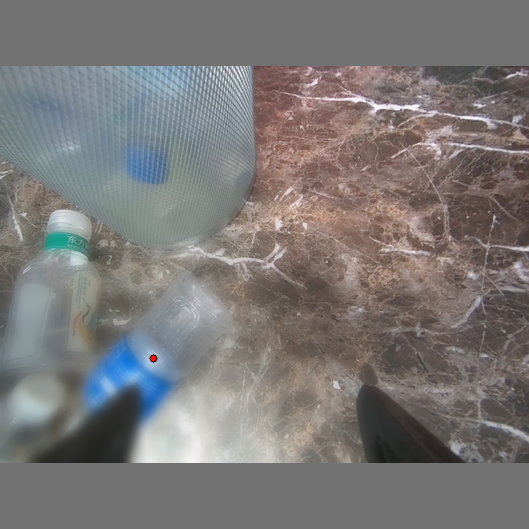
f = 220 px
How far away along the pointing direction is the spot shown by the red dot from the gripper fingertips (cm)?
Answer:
Approximately 6.8 cm.
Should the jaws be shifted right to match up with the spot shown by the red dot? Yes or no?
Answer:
No.
